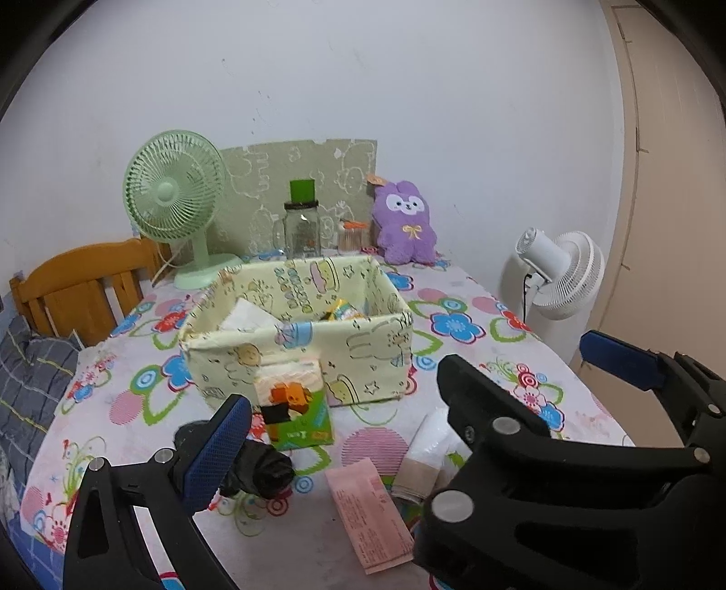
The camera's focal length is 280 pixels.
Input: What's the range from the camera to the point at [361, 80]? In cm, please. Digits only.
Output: 50.0
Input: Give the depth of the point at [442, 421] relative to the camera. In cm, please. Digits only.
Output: 22.7
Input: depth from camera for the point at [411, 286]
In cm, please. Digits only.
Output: 50.7
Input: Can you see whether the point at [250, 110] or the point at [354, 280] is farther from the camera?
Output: point at [250, 110]
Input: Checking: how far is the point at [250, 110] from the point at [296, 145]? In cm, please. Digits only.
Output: 15.7
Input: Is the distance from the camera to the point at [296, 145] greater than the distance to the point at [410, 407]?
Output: Yes.
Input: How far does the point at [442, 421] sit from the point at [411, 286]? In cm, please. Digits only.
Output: 31.7
